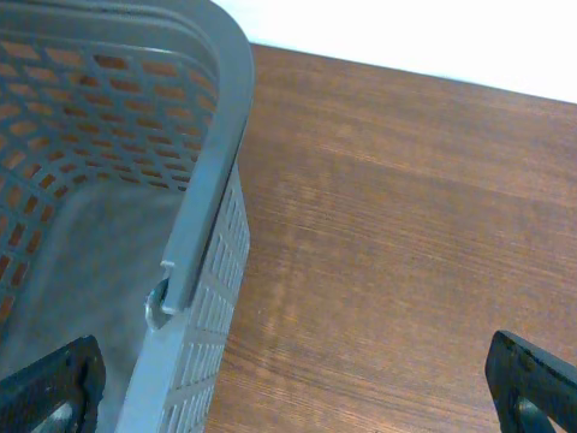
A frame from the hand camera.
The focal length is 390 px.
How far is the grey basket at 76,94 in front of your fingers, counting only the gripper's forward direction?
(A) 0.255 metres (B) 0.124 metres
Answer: A
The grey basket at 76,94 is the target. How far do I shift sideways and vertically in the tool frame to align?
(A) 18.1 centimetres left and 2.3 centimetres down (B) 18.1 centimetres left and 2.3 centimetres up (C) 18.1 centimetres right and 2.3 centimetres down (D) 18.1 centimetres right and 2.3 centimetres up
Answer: B
